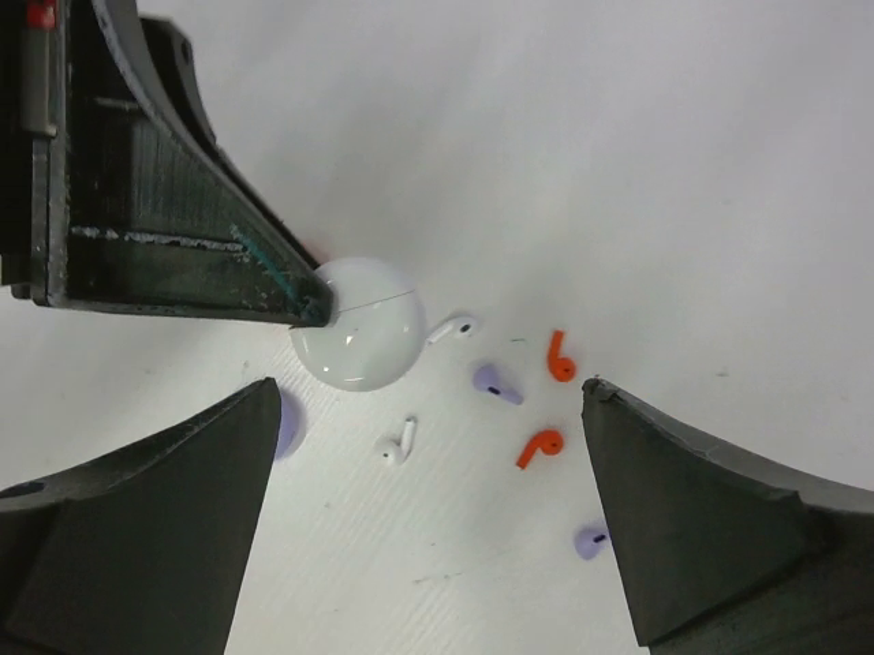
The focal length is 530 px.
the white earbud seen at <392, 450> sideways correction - left 2.5 cm
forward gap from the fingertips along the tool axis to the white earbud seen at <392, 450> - 6.7 cm
